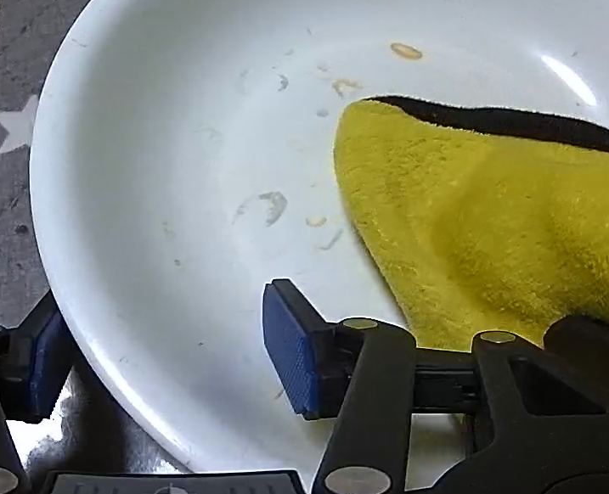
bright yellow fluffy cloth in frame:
yes
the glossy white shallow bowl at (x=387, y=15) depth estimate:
23.0cm
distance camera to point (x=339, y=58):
22.1cm
